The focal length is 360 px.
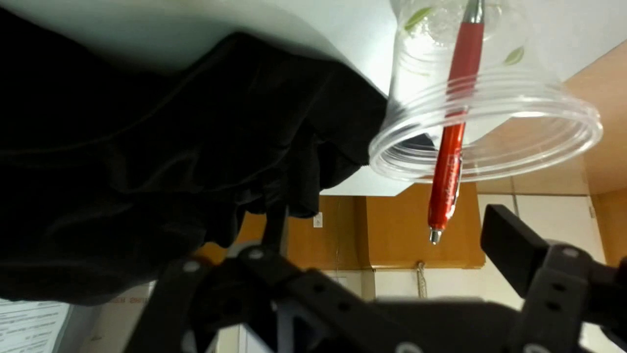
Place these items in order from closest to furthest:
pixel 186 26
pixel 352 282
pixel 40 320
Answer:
pixel 186 26, pixel 40 320, pixel 352 282

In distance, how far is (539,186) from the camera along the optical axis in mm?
3480

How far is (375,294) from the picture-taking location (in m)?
2.481

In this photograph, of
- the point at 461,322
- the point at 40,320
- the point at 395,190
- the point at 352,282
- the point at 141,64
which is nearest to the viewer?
the point at 461,322

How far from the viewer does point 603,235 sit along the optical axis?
350.2 centimetres

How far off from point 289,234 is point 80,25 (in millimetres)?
2606

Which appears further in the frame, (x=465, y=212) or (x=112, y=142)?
(x=465, y=212)

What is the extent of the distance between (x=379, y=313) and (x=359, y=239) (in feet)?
8.535

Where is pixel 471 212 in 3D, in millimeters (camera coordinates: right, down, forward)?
(1178, 261, 2737)

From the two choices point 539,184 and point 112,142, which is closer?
point 112,142

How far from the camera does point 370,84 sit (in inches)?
10.01

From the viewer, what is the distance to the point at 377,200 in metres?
2.556

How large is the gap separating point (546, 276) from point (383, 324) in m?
0.052

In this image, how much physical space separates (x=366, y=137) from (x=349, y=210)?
2551 mm

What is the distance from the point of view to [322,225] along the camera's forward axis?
9.171ft

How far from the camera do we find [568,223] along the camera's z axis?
3.646m

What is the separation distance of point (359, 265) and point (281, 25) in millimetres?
2657

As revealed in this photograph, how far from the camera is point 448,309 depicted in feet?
0.304

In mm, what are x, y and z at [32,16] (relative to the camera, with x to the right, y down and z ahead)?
(-151, -86, 191)

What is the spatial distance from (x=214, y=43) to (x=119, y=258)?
0.630 feet

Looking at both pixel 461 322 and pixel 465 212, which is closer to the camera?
pixel 461 322

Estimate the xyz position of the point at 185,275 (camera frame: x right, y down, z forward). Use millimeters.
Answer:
(-37, 28, 102)

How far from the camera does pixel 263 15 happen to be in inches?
7.52
